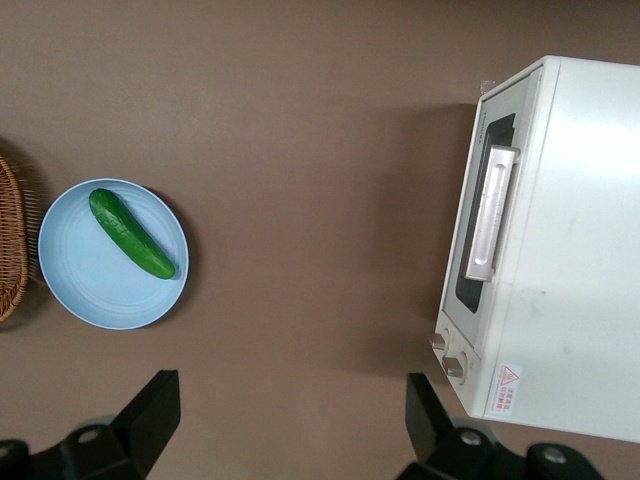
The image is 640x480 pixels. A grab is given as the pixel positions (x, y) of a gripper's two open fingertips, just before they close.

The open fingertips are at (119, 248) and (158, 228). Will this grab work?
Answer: Yes

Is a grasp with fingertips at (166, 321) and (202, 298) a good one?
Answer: No

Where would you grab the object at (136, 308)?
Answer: [[113, 245], [155, 219]]

